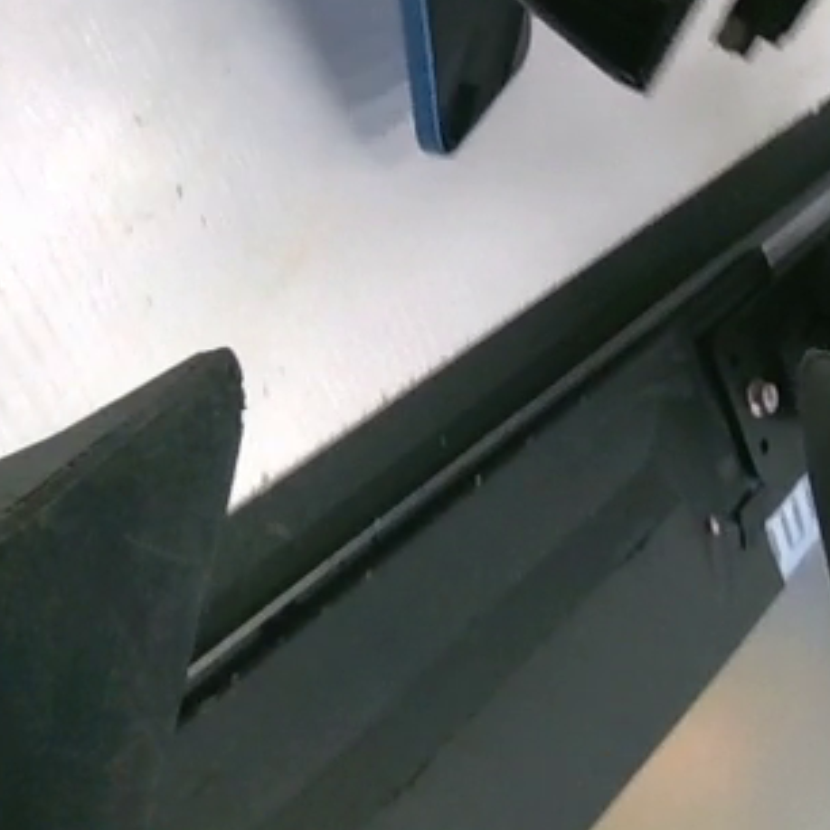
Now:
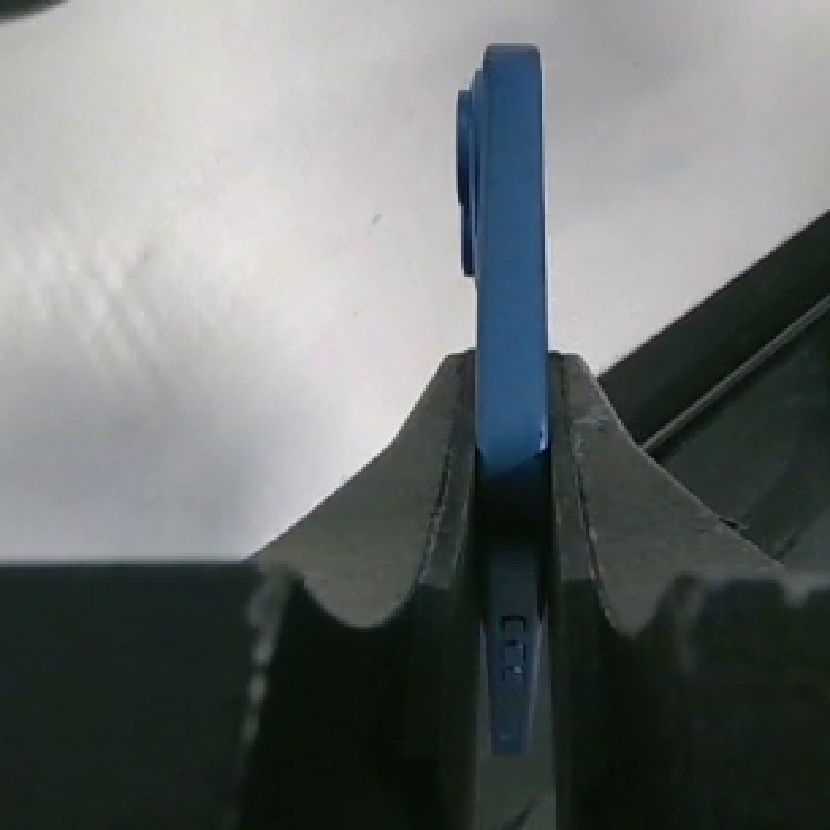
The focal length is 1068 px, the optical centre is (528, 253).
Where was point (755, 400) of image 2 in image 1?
[613, 389]
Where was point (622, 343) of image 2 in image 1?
[469, 329]
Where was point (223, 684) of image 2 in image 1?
on the gripper
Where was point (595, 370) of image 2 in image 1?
[436, 360]
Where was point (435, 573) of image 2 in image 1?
on the gripper
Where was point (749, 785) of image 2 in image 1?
on the gripper
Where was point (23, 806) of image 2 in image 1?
on the gripper
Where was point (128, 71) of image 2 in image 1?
out of view
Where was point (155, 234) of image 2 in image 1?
out of view
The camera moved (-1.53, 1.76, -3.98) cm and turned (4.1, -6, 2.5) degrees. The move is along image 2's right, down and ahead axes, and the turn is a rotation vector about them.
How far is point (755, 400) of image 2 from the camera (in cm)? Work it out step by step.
Match in image 1: (613, 389)
Lens distortion: small
Corrected for the turn = (613, 389) rotated by (-4.1, 6, -2.5) degrees = (736, 464)
Disparity in y = 464 - 400 = 64 px
Pixels from centre = 464 - 253 = 211 px
Depth = (focal length × move down - pixels from centre × move ahead) / disparity = (1068 × 1.76 - 211 × (-3.98)) / 64 = (1879.68 - (-839.78)) / 64 = 2719.46 / 64 = 42.5 cm
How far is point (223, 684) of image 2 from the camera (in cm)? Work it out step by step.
Match in image 1: it moves with the camera, so can't triangulate
Depth ≈ 3.3 cm
